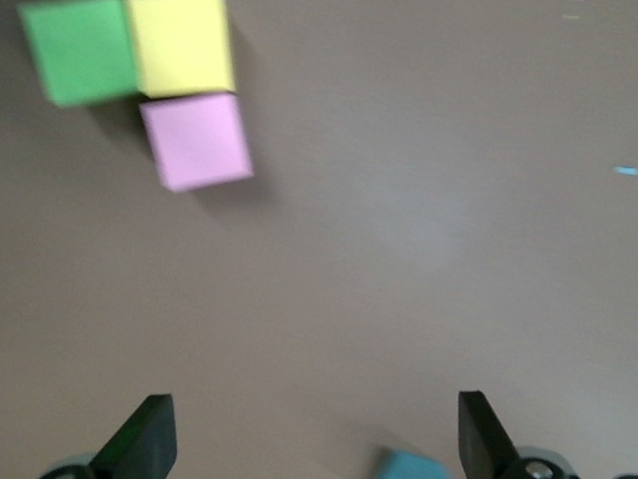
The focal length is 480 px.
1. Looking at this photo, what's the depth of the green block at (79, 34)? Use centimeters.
32 cm
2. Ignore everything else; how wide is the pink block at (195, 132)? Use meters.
0.06 m
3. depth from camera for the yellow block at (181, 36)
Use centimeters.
33 cm
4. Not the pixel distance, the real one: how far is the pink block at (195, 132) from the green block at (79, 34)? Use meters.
0.10 m
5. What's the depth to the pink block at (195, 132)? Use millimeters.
342 mm
